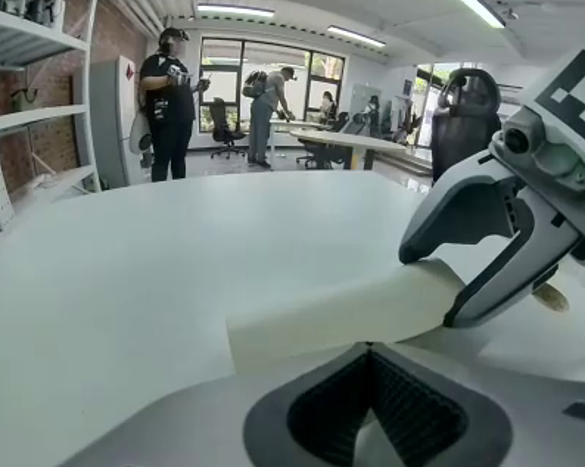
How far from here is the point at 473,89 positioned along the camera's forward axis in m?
0.520

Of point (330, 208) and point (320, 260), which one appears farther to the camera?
point (330, 208)

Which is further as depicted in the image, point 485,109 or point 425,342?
point 485,109

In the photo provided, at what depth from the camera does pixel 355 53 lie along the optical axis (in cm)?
440.4

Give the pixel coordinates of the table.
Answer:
(99,292)

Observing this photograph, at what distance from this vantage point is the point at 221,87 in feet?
15.646

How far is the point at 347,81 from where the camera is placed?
4.729 metres

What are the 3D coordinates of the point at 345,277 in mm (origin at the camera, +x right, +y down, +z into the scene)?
(49, 42, 203)

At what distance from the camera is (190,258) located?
23.5 cm

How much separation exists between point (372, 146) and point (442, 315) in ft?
5.373

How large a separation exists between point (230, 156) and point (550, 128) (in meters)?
4.999

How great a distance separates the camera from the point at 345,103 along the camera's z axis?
500.7cm

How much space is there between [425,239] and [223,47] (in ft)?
20.242

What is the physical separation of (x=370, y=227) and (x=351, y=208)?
6.6 centimetres

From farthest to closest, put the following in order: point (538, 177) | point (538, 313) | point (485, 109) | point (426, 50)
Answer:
point (426, 50) → point (485, 109) → point (538, 313) → point (538, 177)

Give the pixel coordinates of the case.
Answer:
(335, 315)

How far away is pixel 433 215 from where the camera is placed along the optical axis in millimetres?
146

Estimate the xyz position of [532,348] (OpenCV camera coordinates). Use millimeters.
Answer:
(186, 99, 98)

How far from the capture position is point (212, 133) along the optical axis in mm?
4647
